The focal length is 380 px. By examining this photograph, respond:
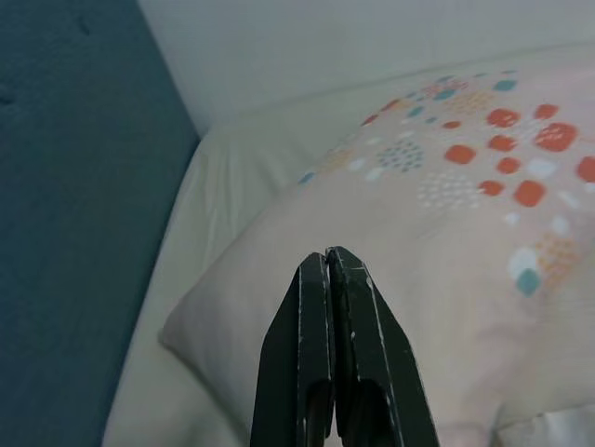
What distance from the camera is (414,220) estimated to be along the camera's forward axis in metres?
0.37

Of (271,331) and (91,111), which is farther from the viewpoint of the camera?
(91,111)

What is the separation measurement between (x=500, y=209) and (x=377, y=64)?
0.60 metres

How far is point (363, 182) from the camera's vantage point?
1.402ft

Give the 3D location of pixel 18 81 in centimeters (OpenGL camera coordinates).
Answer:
(-29.9, 15.2, -40.5)

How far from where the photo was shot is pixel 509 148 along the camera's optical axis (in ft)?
1.31

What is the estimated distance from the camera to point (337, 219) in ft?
1.32

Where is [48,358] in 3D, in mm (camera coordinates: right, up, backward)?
(-266, -143, -404)

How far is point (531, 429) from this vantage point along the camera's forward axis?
33.6cm

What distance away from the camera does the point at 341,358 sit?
0.07 meters

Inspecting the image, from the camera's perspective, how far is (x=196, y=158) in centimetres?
81.7

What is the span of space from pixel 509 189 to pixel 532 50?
0.68 m

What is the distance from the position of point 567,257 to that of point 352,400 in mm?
367

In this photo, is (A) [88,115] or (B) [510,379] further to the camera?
(A) [88,115]

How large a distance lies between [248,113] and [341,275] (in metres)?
0.87

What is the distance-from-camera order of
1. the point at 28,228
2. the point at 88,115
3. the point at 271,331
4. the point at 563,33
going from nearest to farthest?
the point at 271,331
the point at 28,228
the point at 88,115
the point at 563,33

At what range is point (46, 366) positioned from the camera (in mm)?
401

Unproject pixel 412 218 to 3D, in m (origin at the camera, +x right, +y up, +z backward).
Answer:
(0.109, 0.006, -0.368)

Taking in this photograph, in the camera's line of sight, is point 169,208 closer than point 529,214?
No

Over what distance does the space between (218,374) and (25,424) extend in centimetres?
19.2

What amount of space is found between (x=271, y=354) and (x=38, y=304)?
42.4 cm

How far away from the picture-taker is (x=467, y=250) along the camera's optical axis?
1.094ft

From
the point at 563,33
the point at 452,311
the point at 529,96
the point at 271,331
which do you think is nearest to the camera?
the point at 271,331
